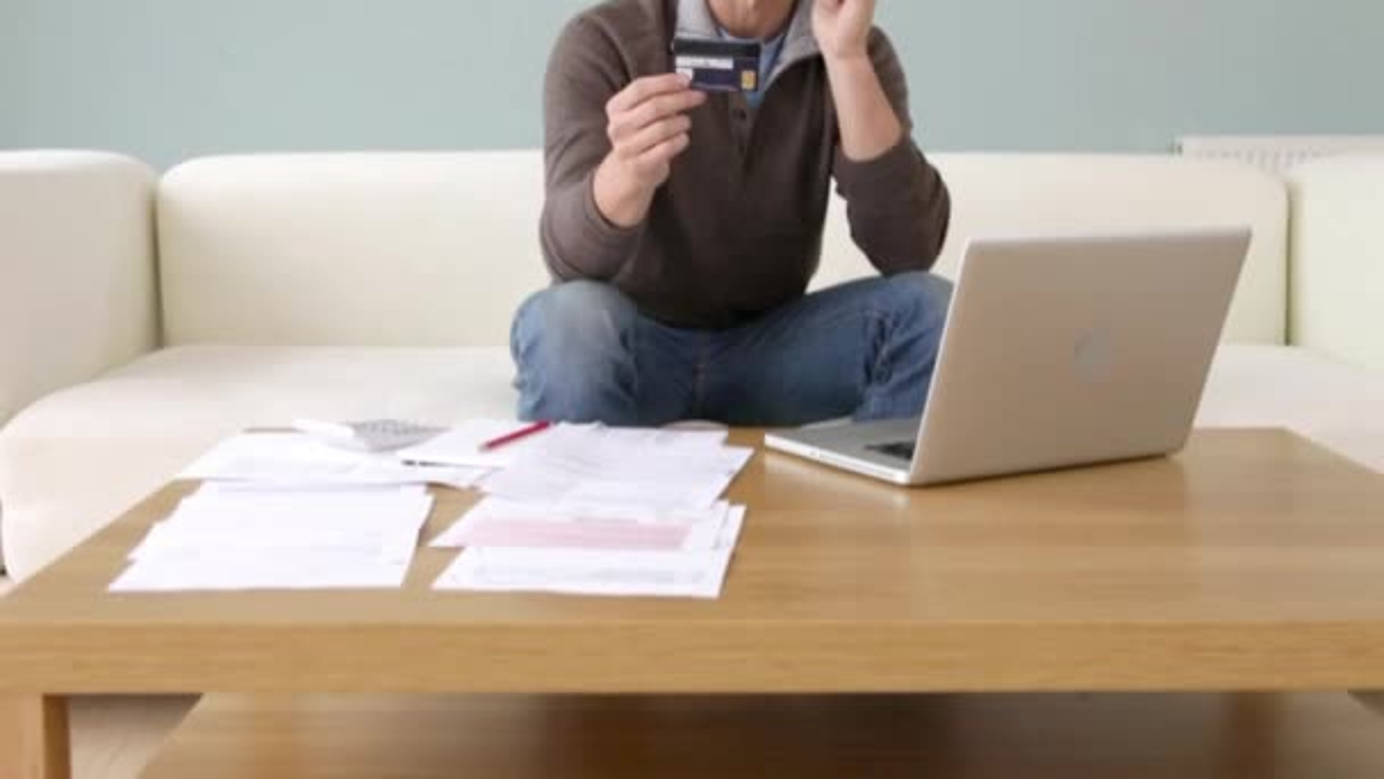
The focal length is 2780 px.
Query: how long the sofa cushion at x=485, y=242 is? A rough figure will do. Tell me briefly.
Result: Estimated 1.6 m.
